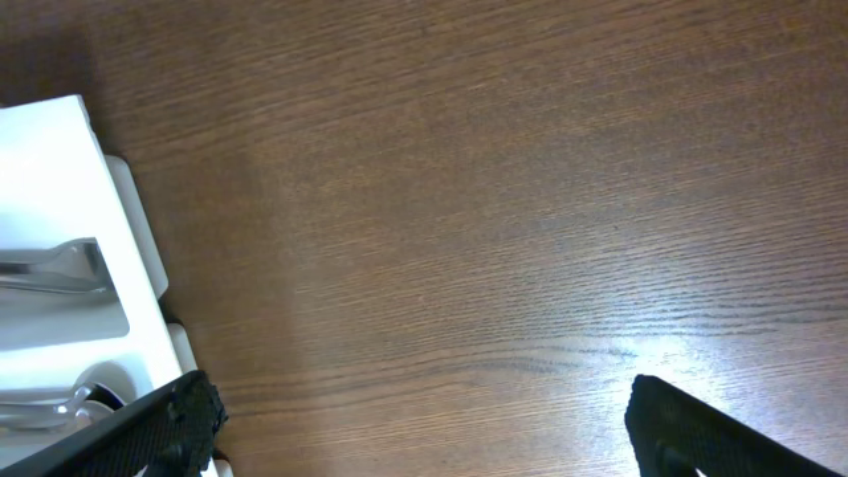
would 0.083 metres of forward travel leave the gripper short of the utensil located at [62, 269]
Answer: yes
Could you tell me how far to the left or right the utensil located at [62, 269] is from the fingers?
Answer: For the utensil located at [62, 269]: 22 centimetres to the left.
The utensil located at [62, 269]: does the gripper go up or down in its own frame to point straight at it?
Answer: In the gripper frame, the vertical direction toward the utensil located at [62, 269] is down.
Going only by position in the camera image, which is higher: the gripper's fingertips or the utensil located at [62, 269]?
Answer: The utensil located at [62, 269] is higher in the camera image.
